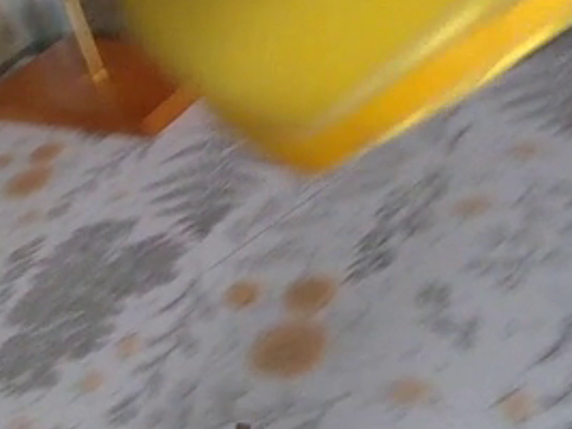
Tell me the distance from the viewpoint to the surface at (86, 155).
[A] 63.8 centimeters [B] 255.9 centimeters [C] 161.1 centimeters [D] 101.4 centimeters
A
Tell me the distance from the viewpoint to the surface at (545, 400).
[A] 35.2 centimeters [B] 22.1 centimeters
A
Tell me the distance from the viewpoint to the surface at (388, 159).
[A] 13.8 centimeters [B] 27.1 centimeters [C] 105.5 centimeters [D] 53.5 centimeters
D
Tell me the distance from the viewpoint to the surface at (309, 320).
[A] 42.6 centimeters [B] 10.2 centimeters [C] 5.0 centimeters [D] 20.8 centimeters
A
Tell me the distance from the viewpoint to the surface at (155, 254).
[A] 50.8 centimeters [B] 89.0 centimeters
A
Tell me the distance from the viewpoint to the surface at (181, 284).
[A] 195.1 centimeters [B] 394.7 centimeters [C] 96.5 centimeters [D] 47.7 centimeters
D
